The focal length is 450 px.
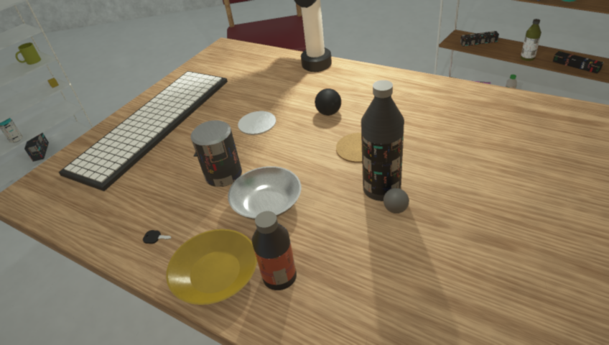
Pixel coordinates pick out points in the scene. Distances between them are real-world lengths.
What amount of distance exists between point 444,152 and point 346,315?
0.400 metres

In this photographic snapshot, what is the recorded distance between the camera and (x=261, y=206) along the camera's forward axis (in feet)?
2.650

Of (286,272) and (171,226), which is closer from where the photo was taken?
(286,272)

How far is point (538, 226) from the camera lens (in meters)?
0.714

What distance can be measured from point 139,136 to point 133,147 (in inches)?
1.60

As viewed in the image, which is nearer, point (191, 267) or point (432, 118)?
point (191, 267)

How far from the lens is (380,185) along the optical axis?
30.20 inches

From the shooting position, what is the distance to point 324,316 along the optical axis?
2.089 feet

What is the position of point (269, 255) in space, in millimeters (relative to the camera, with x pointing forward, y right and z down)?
(621, -48, 115)

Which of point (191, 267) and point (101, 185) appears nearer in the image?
point (191, 267)

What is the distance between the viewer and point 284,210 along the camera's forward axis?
0.755 meters

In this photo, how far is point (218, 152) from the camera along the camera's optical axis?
2.644ft

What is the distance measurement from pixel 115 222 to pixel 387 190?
49.6 cm

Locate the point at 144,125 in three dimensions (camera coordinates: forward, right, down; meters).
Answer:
(1.024, -0.364, -0.107)

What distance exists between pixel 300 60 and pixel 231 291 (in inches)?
28.89

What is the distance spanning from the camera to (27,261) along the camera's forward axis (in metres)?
1.969

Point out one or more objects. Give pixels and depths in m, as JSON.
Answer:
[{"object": "keyboard", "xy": [141, 131], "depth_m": 1.008}, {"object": "bottle", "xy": [382, 143], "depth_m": 0.705}, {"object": "coaster", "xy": [256, 123], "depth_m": 1.005}, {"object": "ball", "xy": [396, 200], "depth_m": 0.738}]

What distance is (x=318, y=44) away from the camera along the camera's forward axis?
1.120 m
